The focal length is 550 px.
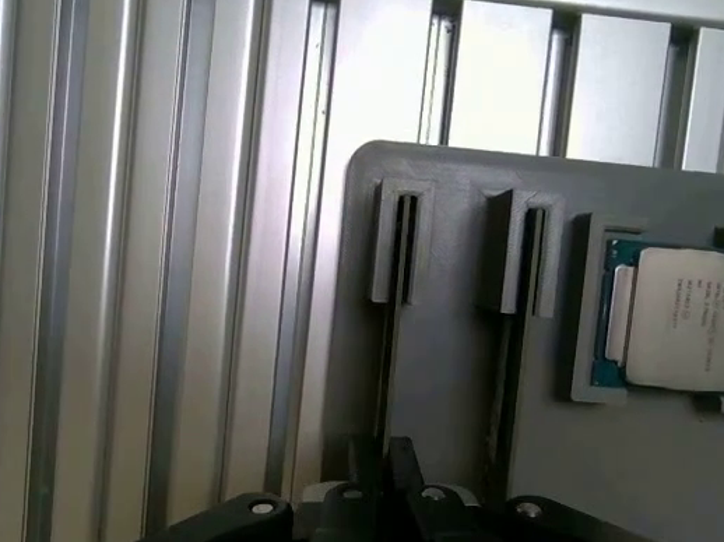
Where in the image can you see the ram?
[387, 340]

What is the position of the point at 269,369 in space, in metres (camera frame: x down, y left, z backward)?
(0.033, 0.031, -0.180)

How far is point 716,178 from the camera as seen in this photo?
0.598 feet

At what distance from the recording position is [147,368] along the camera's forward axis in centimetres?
17.7

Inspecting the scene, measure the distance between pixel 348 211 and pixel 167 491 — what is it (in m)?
0.111

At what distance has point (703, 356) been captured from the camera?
16.7 cm

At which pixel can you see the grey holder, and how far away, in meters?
(645, 471), 0.180 meters

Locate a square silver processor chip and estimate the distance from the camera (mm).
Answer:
[686, 316], 167 mm

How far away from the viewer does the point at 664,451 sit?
180 mm

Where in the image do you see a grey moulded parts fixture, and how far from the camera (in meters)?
[450,319], 0.176 meters

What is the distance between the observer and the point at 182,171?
179 millimetres

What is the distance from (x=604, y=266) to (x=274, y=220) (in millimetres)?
103

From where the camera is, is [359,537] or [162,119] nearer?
[359,537]

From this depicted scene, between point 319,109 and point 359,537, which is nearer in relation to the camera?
point 359,537

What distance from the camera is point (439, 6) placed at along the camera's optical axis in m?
0.186

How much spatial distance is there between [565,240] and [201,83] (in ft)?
0.420

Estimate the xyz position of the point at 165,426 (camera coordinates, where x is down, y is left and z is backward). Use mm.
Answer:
(52, 66, -179)

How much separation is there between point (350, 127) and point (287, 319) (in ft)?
0.216

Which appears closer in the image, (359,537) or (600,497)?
(359,537)

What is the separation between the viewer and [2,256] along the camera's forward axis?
0.571 ft

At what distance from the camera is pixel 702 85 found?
0.624 ft
